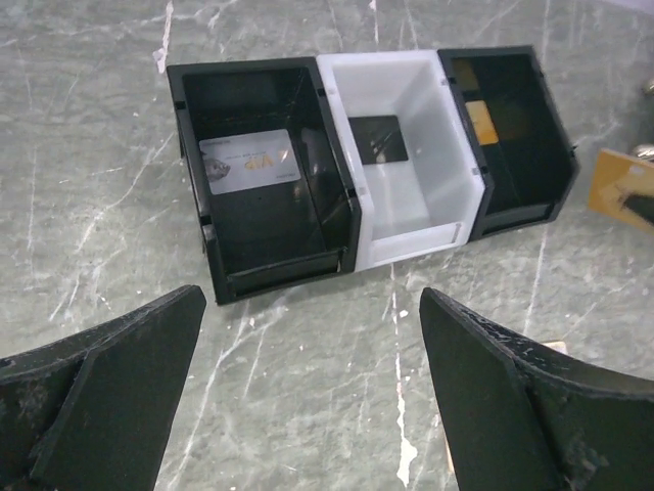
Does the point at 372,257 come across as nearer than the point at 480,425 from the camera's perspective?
No

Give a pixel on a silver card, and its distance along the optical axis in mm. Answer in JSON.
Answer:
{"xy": [252, 164], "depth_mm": 375}

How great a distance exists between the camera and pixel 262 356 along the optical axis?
342mm

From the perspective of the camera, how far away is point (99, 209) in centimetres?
33.3

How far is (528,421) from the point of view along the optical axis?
0.258 ft

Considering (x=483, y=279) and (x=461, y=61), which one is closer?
(x=461, y=61)

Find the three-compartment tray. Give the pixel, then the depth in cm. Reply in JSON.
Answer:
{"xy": [337, 220], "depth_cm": 33.9}

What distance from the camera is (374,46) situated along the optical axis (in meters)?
0.453

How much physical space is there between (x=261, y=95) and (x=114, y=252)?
0.182m

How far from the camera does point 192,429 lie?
0.315 m

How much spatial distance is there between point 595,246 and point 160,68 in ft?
1.703

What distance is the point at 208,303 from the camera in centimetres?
34.1

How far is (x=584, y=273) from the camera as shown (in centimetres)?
46.2

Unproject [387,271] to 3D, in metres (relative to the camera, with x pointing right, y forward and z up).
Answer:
(0.060, 0.393, -0.023)

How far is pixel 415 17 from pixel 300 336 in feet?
1.308

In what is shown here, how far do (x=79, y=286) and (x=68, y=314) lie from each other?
0.022 metres

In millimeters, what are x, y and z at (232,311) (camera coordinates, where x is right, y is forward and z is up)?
(-80, 344, -54)

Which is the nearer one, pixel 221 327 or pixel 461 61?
pixel 221 327

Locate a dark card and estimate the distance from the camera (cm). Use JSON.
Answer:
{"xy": [374, 138], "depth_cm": 42.0}

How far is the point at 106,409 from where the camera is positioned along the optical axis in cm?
8.8
